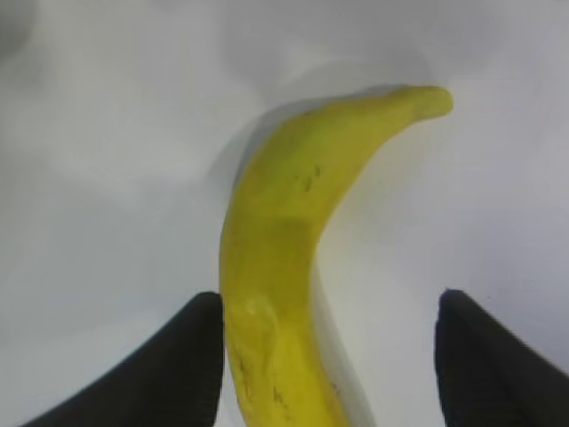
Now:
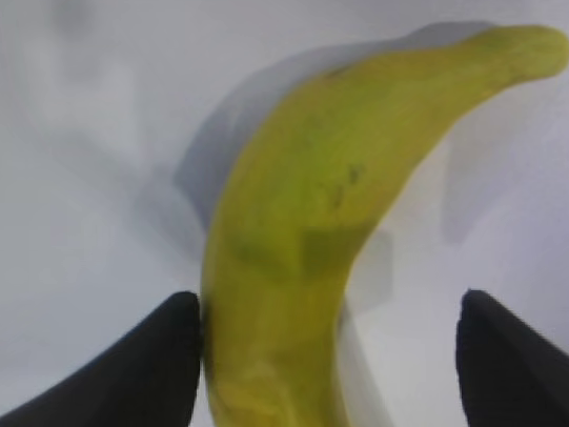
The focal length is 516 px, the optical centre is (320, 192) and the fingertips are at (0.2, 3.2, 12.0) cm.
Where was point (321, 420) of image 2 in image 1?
[298, 334]
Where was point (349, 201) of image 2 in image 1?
[315, 187]
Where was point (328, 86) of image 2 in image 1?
[303, 120]
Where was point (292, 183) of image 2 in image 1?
[280, 173]
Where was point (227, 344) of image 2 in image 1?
[236, 278]
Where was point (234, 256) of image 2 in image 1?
[242, 218]
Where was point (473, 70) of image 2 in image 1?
[392, 112]
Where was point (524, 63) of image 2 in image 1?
[422, 107]
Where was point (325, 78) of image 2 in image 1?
[301, 116]
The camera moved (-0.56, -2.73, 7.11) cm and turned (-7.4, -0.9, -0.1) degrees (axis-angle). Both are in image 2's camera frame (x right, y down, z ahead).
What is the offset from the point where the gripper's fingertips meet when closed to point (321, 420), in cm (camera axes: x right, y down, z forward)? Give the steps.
Same point in image 1: (298, 334)
Lens distortion: small
Corrected for the turn = (298, 334) rotated by (7.4, 0.9, 0.1) degrees = (306, 264)
Shift in y = 264 - 420 = -156 px
Pixels from centre = 264 - 192 = 72 px
Depth = (focal length * move down - pixels from centre * move ahead) / shift = (516 * (-2.73) - 72 * 7.11) / (-156) = (-1408.68 - 511.92) / (-156) = -1920.6 / (-156) = 12.3 cm
Right of the camera = (x - centre x) * depth / focal length = (321 - 320) * 12.3 / 516 = 0.0 cm
Down from the camera = (y - centre y) * depth / focal length = (420 - 192) * 12.3 / 516 = 5.4 cm
From the fingertips = (right, down, depth) - fingertips = (0.0, 5.4, 12.3) - (0.2, 3.2, 12.0) = (-0.2, 2.2, 0.3) cm
Is that point where the fingertips would close? no
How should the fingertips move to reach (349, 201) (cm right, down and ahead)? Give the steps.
Same point in image 1: (315, 187)
Lens distortion: small
Corrected for the turn = (315, 187) rotated by (7.4, 0.9, 0.1) degrees = (323, 120)
Shift in y = 120 - 201 = -81 px
Pixels from centre = 120 - 192 = -72 px
Depth = (focal length * move down - pixels from centre * move ahead) / shift = (516 * (-2.73) - (-72) * 7.11) / (-81) = (-1408.68 - (-511.92)) / (-81) = -896.76 / (-81) = 11.1 cm
Right of the camera = (x - centre x) * depth / focal length = (349 - 320) * 11.1 / 516 = 0.6 cm
Down from the camera = (y - centre y) * depth / focal length = (201 - 192) * 11.1 / 516 = 0.2 cm
From the fingertips = (right, down, depth) - fingertips = (0.6, 0.2, 11.1) - (0.2, 3.2, 12.0) = (0.4, -3.0, -0.9) cm
Is that point where the fingertips would close? no
